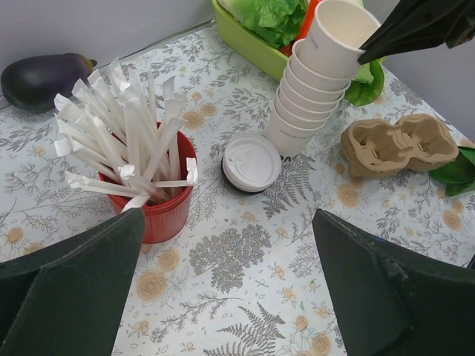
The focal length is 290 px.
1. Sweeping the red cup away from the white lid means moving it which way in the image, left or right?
Left.
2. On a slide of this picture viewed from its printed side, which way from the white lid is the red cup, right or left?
Left.
